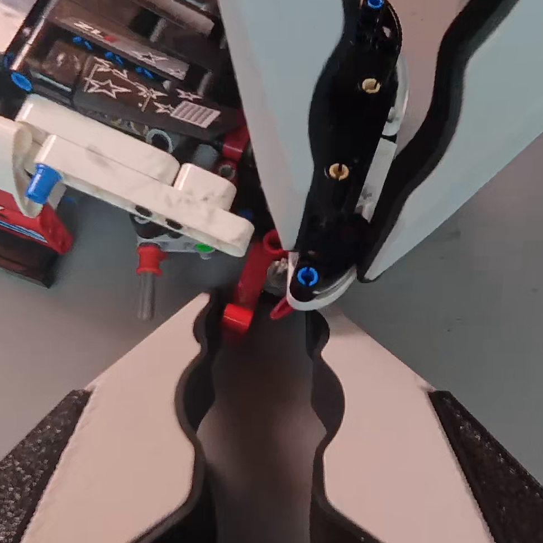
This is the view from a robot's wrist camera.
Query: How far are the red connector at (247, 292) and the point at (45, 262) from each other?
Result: 6.7 centimetres
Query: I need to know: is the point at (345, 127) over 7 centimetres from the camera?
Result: Yep
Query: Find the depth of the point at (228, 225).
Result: 12.1 centimetres
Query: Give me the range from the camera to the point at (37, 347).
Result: 14.2 centimetres
